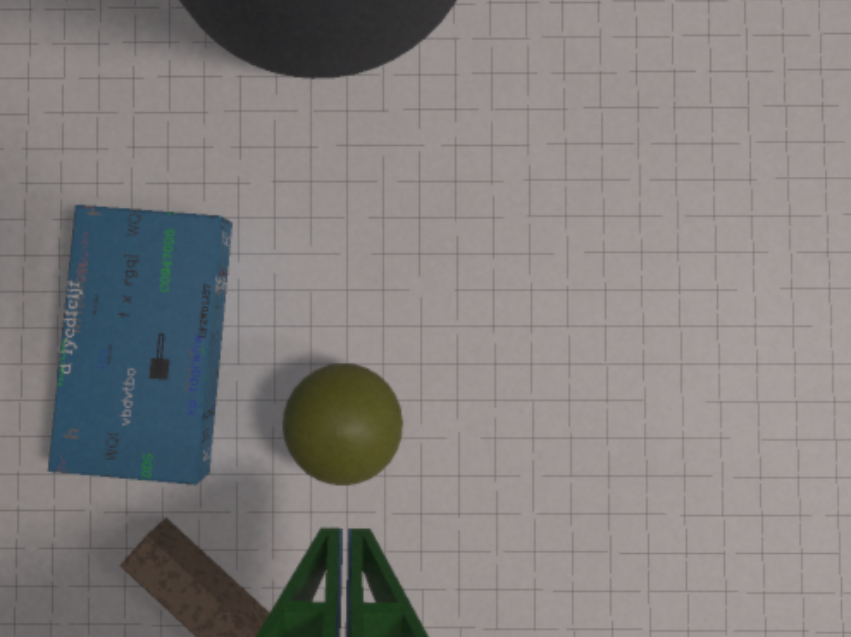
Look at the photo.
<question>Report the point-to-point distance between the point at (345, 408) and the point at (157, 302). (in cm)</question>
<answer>5.7</answer>
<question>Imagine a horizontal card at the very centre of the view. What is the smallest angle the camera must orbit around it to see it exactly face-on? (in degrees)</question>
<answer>3</answer>
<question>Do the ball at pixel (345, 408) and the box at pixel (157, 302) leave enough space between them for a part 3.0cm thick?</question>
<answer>no</answer>
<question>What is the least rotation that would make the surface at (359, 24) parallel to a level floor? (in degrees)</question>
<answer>89</answer>
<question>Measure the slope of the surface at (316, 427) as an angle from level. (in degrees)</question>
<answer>22</answer>
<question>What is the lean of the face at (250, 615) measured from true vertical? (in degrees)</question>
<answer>0</answer>
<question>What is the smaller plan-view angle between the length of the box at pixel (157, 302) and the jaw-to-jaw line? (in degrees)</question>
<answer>87</answer>
